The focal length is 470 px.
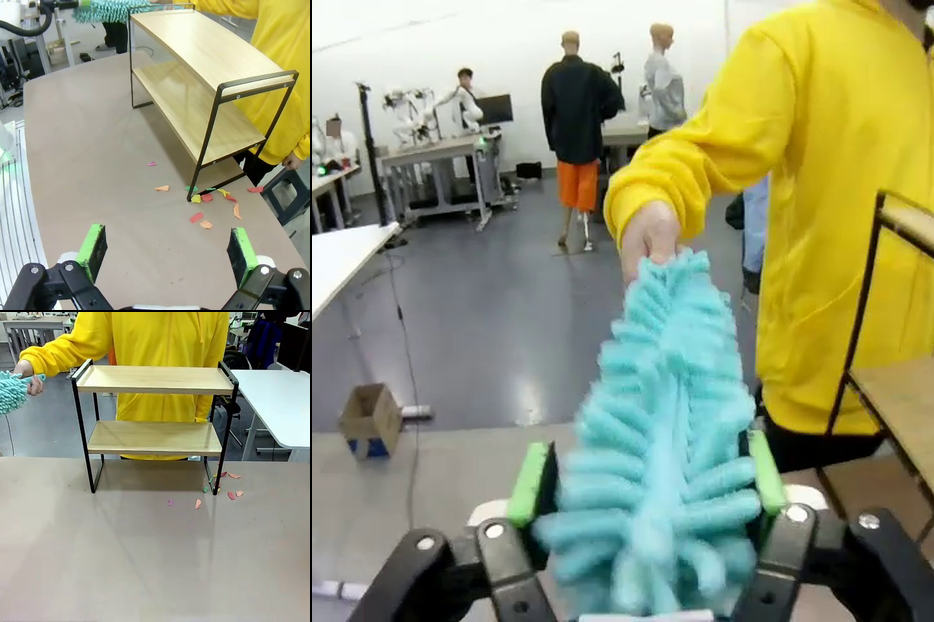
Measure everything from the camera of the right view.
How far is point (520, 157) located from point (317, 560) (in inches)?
233.47

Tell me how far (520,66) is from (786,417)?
632.7 cm

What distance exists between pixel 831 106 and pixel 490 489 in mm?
1680

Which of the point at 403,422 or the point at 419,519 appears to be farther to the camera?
the point at 403,422

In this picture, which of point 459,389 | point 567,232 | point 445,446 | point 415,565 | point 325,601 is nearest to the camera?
point 415,565

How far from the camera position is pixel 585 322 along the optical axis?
277.7 cm

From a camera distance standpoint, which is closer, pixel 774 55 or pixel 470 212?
pixel 774 55

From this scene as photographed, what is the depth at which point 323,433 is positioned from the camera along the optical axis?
191.6 cm

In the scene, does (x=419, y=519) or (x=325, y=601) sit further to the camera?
(x=419, y=519)

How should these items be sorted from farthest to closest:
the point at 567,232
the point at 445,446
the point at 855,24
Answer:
the point at 567,232
the point at 445,446
the point at 855,24

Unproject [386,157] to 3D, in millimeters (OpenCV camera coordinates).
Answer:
(-2261, -1500, 3950)

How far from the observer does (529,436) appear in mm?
1925

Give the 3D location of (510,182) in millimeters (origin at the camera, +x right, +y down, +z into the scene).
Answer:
(-1491, -1734, 5981)

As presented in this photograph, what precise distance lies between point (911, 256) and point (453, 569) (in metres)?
0.56

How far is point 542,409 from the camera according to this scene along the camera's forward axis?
2092 mm

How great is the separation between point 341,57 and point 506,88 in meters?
2.57

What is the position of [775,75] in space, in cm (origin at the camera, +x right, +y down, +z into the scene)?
(16.8, -26.3, 45.8)

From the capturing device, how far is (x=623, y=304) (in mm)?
2975

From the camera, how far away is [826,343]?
23.72 inches

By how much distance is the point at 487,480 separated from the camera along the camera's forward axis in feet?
5.54

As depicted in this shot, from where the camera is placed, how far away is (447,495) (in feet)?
5.30

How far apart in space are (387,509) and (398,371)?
1028 millimetres

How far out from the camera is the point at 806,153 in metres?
0.50
